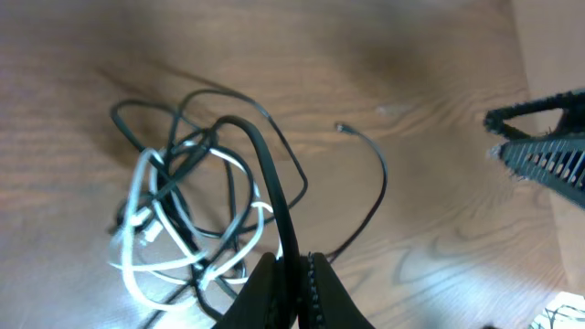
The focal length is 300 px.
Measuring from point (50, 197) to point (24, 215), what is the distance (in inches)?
0.85

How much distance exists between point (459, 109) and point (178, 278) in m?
0.561

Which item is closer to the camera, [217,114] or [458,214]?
[217,114]

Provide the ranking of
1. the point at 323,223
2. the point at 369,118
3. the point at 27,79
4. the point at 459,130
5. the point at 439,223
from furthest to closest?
the point at 459,130 → the point at 439,223 → the point at 369,118 → the point at 323,223 → the point at 27,79

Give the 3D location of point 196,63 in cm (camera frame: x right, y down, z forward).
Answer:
(-10.7, -11.2, 32.6)

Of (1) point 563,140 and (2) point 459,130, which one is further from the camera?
(2) point 459,130

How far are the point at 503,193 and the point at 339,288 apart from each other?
0.704 meters

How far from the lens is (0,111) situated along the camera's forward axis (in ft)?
0.793

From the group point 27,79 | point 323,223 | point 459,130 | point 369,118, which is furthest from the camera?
point 459,130

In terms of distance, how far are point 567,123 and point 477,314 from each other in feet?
1.454

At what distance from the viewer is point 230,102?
34.1 centimetres

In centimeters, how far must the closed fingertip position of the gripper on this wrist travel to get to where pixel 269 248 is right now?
26.3

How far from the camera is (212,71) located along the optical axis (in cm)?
33.4

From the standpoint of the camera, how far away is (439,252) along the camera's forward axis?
503mm

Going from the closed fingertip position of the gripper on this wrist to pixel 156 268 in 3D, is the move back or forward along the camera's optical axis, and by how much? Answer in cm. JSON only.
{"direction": "forward", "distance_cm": 19.3}

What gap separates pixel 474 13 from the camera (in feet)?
2.085

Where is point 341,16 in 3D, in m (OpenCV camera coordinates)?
(0.070, -0.220, 0.440)

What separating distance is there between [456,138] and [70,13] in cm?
59.4

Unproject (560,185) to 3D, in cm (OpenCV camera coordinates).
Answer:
(18.5, 1.5, 20.4)

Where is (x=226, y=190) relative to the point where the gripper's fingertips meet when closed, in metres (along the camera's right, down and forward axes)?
(-0.075, -0.005, 0.235)

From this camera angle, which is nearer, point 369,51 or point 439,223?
point 369,51

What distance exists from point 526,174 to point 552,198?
712 mm

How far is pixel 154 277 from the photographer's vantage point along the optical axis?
28.6 centimetres

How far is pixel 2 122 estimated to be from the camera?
24.1 cm

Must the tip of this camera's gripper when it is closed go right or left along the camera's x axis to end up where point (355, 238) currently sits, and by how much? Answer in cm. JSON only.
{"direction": "right", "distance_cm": 8.6}

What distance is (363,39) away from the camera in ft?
1.505

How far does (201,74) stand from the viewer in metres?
0.327
